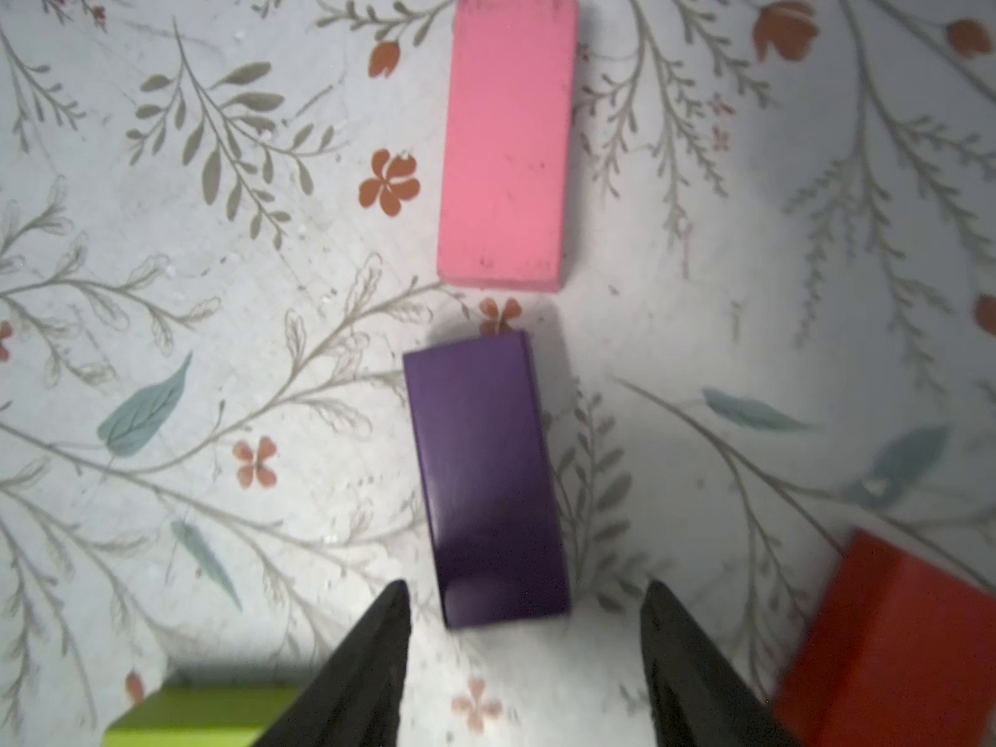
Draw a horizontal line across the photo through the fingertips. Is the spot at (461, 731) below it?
Yes.
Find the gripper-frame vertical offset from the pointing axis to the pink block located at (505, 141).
Up 8.8cm.
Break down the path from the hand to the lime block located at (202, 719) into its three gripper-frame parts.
Left 8.0cm; down 2.9cm; back 0.8cm.
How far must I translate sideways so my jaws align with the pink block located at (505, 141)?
Left 0.6cm.
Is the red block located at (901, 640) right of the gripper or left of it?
Right.
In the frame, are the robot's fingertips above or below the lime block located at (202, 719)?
Above.
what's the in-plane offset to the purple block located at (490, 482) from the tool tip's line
Left 0.9cm; up 2.6cm.
